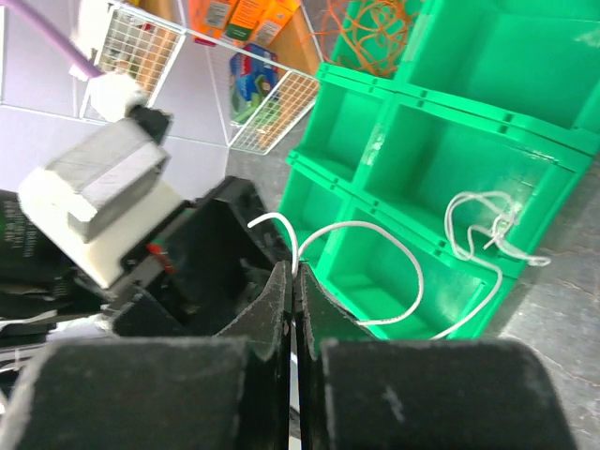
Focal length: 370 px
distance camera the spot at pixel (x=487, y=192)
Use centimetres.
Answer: 38.3
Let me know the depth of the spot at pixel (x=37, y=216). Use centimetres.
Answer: 15.0
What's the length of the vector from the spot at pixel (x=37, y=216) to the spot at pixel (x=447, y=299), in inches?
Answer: 15.5
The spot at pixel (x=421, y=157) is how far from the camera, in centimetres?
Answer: 44.4
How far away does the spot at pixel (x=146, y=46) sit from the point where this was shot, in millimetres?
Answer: 464
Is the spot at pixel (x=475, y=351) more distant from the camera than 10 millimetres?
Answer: yep
